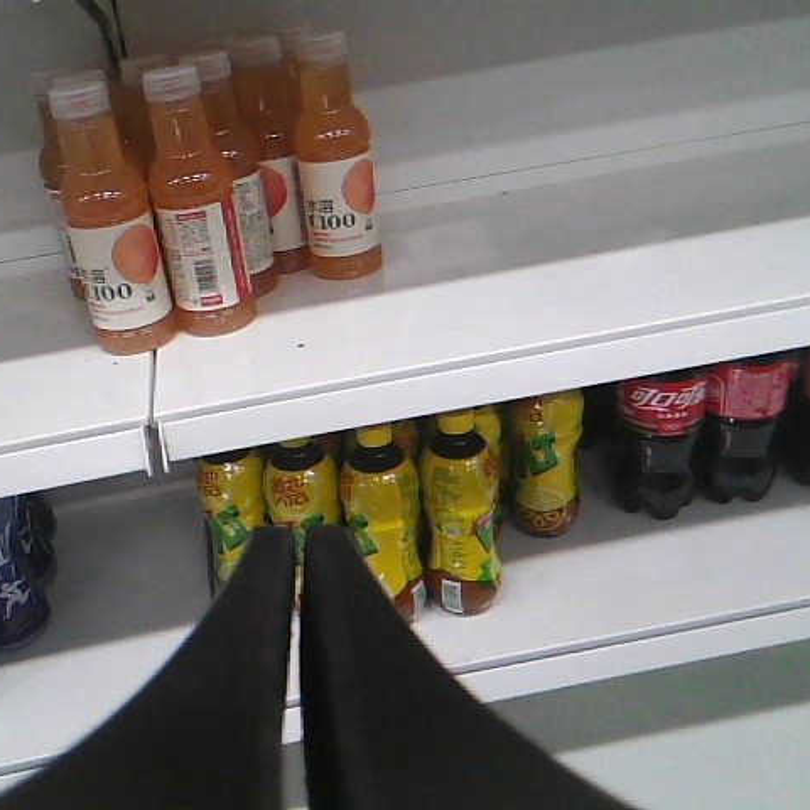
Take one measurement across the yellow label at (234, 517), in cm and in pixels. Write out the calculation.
True size ≈ 5.1 cm
Edge pixels: (208, 522), (263, 512)
Size in pixels = √((263 − 208)² + (522 − 512)²) = 56 px
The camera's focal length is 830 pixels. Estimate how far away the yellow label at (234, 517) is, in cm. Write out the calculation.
Distance = focal length × true size / size in pixels = 830 × 5.1 / 56 = 75.6 cm
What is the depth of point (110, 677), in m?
0.76
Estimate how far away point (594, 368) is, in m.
0.58
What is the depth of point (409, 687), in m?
0.08
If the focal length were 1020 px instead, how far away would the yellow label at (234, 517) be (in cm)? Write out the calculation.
Distance = focal length × true size / size in pixels = 1020 × 5.1 / 56 = 92.9 cm
